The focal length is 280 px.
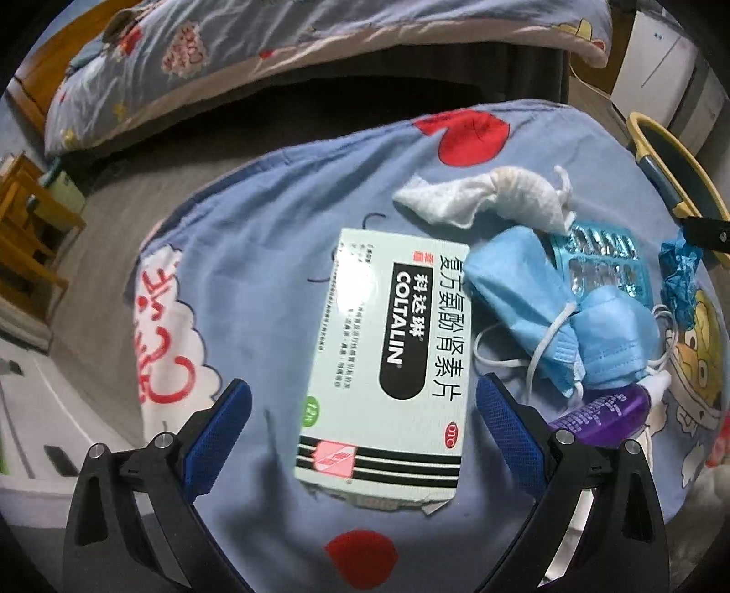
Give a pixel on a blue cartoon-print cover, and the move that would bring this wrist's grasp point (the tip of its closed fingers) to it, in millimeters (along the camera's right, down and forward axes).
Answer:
(273, 256), offset (-54, -62, 30)

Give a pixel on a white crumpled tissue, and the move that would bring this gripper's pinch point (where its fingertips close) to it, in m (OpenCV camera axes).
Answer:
(479,201), offset (0.065, -0.092, 0.013)

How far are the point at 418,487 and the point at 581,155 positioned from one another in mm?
294

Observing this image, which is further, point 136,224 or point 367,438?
point 136,224

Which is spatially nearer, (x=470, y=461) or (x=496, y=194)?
(x=470, y=461)

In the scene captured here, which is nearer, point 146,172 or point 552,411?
point 552,411

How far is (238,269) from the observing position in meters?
0.159

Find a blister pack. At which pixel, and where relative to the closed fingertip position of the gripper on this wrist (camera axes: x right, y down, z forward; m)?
(602,260), offset (0.157, -0.062, 0.005)

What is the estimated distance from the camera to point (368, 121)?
0.564m

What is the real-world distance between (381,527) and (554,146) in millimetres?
311

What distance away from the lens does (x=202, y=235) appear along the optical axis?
0.530 ft

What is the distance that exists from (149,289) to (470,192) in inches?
9.00

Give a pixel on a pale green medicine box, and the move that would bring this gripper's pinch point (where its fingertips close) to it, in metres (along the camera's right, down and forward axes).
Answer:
[392, 365], offset (0.012, -0.007, -0.012)

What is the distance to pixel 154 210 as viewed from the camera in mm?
556

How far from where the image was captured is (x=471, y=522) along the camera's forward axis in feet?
0.331

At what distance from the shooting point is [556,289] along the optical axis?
11.9cm

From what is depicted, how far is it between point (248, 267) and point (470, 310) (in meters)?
0.127

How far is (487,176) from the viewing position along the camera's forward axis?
14.1cm

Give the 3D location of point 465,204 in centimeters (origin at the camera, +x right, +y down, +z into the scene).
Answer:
(5.7, -5.5, 14.6)

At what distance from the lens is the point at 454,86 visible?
0.550 metres

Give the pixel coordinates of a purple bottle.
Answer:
[602, 411]

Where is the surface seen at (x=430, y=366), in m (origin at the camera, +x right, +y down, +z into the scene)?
(0.028, 0.028, 0.117)
